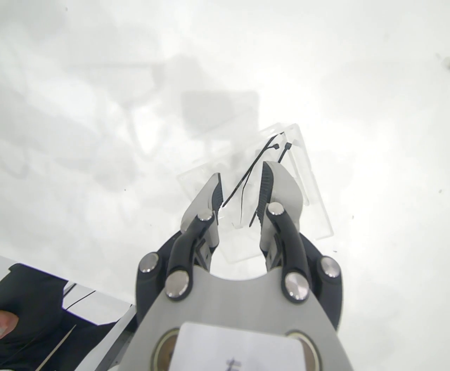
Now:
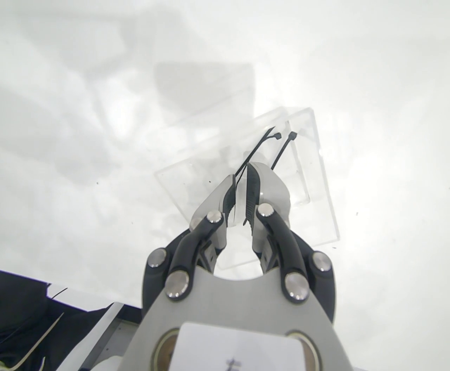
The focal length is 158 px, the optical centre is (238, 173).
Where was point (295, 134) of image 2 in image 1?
[290, 144]
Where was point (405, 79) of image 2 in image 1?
[381, 97]
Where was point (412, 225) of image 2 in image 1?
[410, 226]
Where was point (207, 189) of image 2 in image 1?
hidden
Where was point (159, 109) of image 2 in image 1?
[179, 128]
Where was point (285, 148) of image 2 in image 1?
[283, 157]
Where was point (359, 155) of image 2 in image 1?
[349, 161]
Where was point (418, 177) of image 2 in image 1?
[407, 179]
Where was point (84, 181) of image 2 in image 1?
[115, 188]
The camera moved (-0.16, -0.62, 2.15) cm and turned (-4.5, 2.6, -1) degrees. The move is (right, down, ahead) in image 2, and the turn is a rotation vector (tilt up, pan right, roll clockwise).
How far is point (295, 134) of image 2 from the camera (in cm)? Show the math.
Same point in image 1: (290, 144)
Lens distortion: small
With the camera's turn undone = (290, 144) rotated by (4.5, -2.6, 1) degrees = (284, 132)
Disparity in x = 284 - 295 = -11 px
Pixels from centre = 284 - 238 = 46 px
Depth = (focal length * move right - pixels from centre * move ahead) / disparity = (158 * (-0.16) - 46 * 2.15) / (-11) = (-25.28 - 98.9) / (-11) = -124.18 / (-11) = 11.3 cm
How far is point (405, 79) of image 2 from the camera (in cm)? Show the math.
Same point in image 1: (381, 97)
Lens distortion: small
With the camera's turn undone = (381, 97) rotated by (4.5, -2.6, 1) degrees = (375, 87)
Disparity in x = 375 - 405 = -30 px
Pixels from centre = 375 - 238 = 137 px
Depth = (focal length * move right - pixels from centre * move ahead) / disparity = (158 * (-0.16) - 137 * 2.15) / (-30) = (-25.28 - 294.55) / (-30) = -319.83 / (-30) = 10.7 cm
